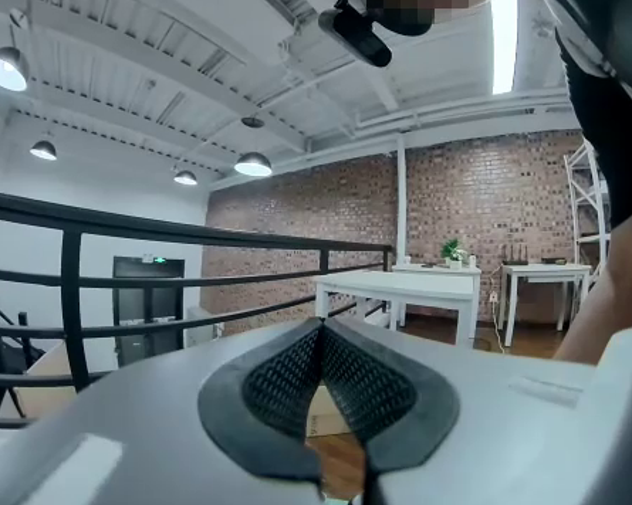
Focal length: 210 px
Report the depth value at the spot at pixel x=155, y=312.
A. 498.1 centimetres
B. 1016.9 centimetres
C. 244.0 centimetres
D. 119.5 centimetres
A. 498.1 centimetres

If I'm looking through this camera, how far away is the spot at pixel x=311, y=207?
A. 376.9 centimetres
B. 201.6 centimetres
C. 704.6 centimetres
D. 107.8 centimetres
A. 376.9 centimetres

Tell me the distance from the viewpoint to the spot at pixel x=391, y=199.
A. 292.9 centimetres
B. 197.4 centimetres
A. 292.9 centimetres

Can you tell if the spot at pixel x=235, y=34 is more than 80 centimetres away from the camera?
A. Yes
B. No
A. Yes

